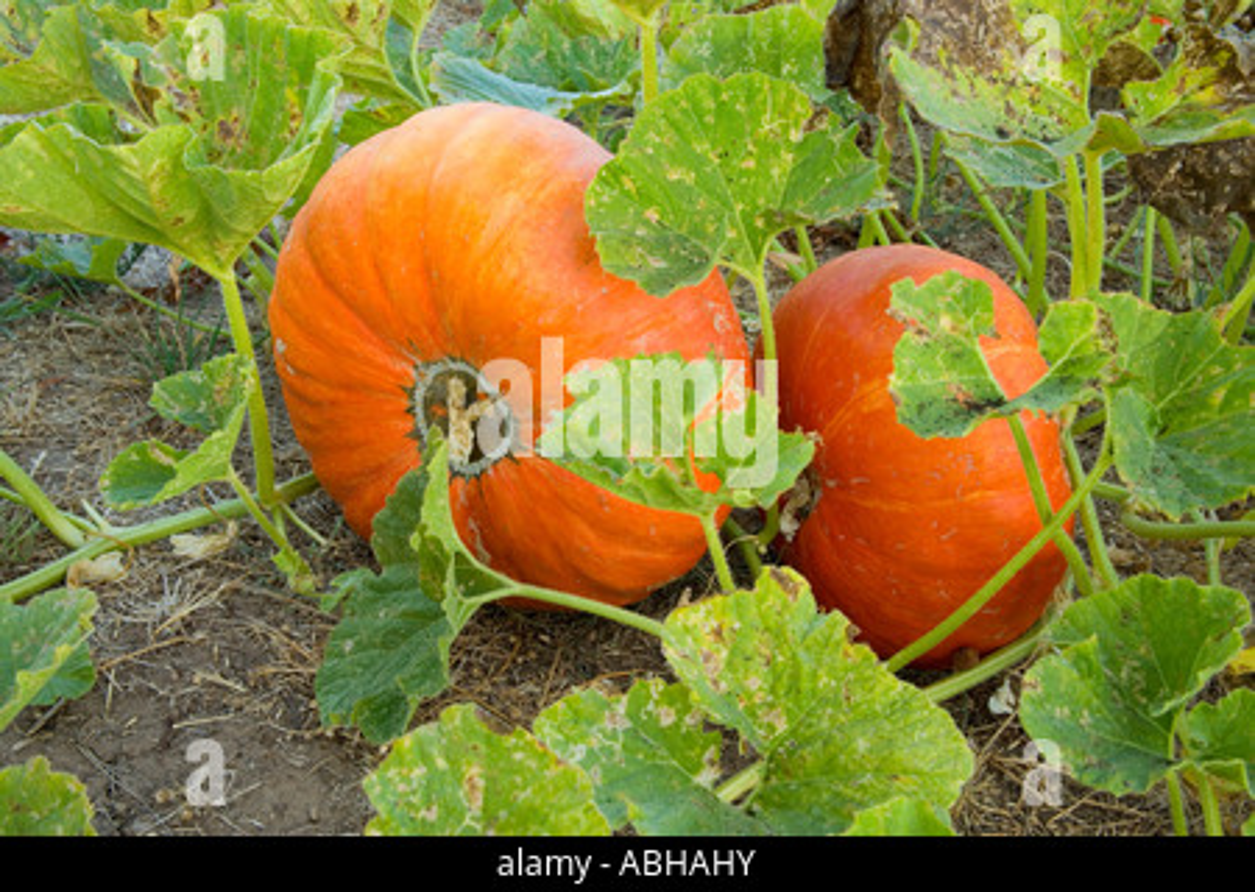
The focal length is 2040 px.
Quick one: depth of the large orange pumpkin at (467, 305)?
1.413 metres

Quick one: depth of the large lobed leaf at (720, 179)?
1.347 metres

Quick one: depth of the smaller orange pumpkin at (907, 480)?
1.422 metres

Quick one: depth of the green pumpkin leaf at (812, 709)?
1.176 metres

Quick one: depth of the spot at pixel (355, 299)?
1.462 metres

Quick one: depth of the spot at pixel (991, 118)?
1.425 metres

